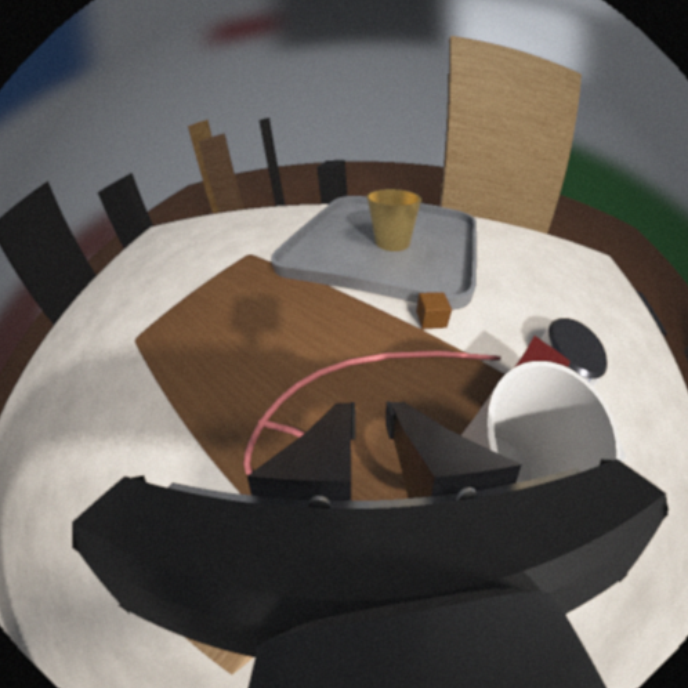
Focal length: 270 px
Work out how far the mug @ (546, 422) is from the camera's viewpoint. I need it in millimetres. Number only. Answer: 145
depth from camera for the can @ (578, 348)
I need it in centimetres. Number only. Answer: 20.8
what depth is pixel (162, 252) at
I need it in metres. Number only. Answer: 0.505
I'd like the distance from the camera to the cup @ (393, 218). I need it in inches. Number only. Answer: 13.2
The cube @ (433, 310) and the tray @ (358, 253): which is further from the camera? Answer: tray
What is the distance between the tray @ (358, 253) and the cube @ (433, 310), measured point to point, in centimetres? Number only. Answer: 17.1
